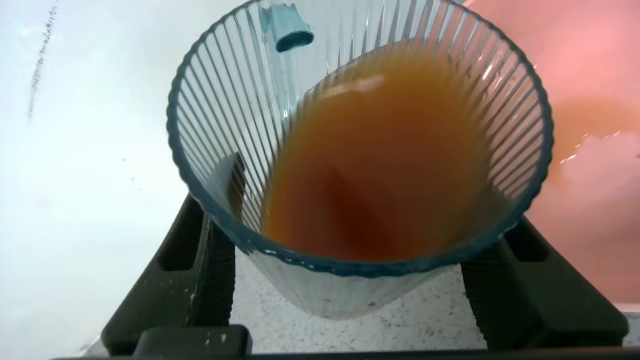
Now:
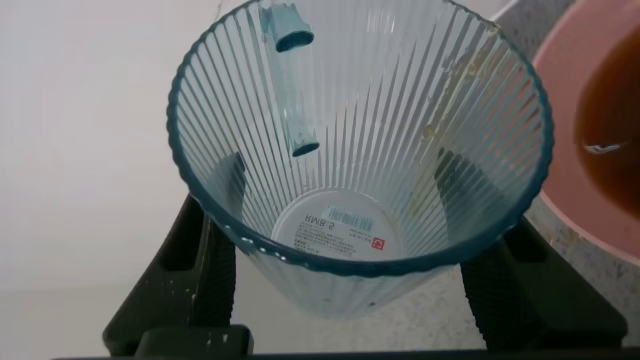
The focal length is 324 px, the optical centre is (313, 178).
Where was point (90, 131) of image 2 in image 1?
out of view
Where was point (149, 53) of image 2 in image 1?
out of view
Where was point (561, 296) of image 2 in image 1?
on the gripper
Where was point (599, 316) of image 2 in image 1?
on the gripper
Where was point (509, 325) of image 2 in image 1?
on the gripper
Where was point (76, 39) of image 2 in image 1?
out of view
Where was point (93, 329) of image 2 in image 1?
out of view
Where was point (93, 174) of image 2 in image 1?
out of view
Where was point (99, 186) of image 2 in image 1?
out of view
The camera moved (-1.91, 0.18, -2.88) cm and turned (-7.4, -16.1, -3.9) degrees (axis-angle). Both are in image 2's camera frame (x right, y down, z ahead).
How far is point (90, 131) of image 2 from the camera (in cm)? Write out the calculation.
Match in image 1: out of view, so can't triangulate
Estimated depth ~ 36.7 cm
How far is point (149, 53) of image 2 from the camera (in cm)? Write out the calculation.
Match in image 1: out of view, so can't triangulate
Estimated depth ~ 30.1 cm
